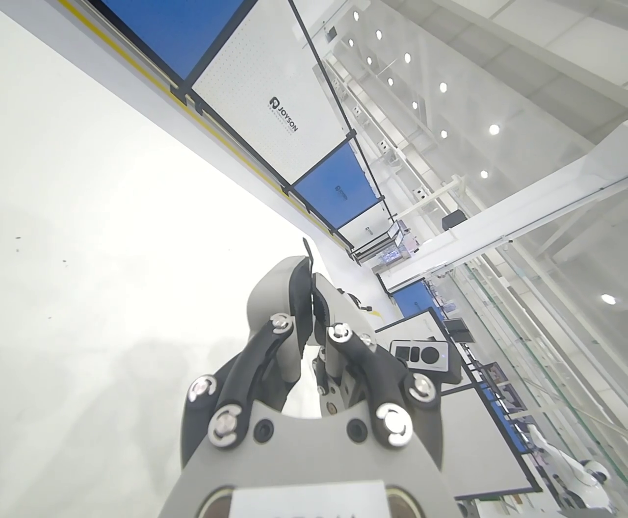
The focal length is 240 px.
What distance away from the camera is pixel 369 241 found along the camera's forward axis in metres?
3.664

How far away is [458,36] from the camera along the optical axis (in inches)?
122.92

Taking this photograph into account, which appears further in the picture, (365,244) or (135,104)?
(365,244)

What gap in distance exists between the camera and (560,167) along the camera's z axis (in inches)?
110.36

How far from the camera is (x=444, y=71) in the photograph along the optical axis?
364.7 cm

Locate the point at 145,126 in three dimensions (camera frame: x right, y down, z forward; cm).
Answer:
(-26.2, -23.5, 34.8)

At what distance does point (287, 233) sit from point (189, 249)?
0.348 metres

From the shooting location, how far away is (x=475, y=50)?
3033 millimetres

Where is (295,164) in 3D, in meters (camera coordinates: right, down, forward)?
(-0.147, -1.175, 2.387)

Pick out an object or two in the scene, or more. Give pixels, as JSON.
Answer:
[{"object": "zip tie", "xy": [306, 248]}]

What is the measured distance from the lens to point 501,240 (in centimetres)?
289.2

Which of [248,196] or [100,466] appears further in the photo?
[248,196]

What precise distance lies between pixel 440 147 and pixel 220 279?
5870 millimetres

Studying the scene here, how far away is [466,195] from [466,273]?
1.553 meters

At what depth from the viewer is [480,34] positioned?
9.364 feet

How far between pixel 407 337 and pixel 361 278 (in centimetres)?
252.7

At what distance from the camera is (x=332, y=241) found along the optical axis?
3369 mm

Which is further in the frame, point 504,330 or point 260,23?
point 504,330
